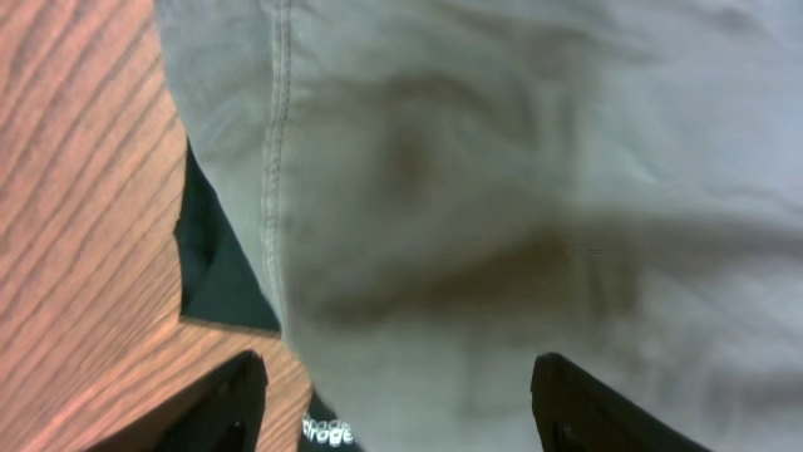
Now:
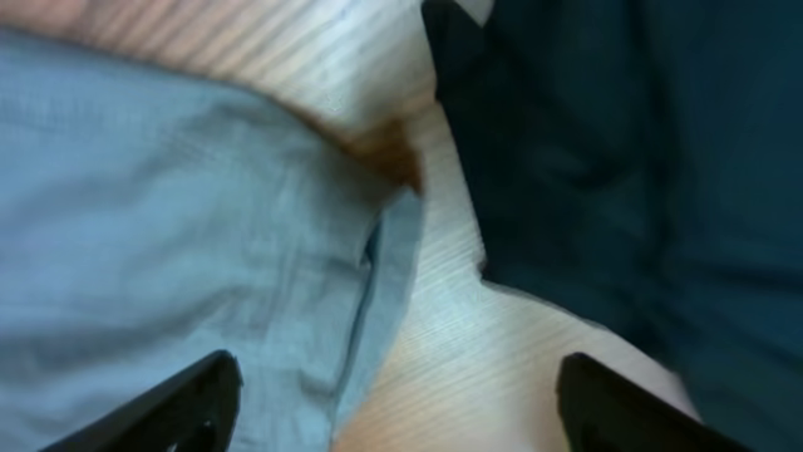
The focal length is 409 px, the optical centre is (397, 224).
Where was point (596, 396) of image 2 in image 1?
on the gripper
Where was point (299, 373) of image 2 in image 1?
out of view
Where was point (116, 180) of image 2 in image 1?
out of view
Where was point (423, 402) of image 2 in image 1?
out of view
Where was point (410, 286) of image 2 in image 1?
out of view
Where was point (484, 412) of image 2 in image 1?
out of view
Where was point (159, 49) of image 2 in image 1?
out of view
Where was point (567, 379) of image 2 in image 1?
on the gripper
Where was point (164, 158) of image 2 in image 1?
out of view
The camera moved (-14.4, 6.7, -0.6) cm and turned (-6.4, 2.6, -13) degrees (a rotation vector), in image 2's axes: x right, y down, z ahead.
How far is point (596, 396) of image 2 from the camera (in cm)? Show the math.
In image 1: it moves with the camera, so can't triangulate
Estimated depth ≈ 7.7 cm
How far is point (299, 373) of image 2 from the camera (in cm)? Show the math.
In image 1: out of view, so can't triangulate
Estimated depth ≈ 30.1 cm
